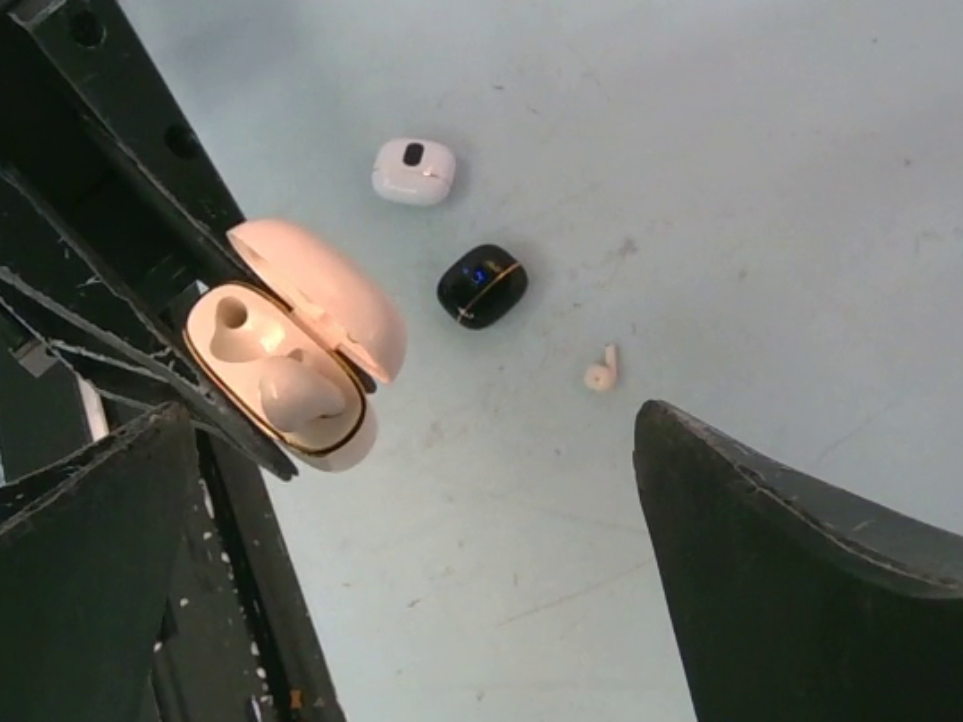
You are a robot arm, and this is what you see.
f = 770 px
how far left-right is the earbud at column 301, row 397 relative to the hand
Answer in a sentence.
The left-right offset of the earbud at column 301, row 397 with respect to the end effector is 0.024 meters to the left.
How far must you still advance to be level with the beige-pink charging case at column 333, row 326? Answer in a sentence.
Along where the gripper points, the separation between its tips and the beige-pink charging case is 0.023 meters.
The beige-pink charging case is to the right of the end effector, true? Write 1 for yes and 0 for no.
0
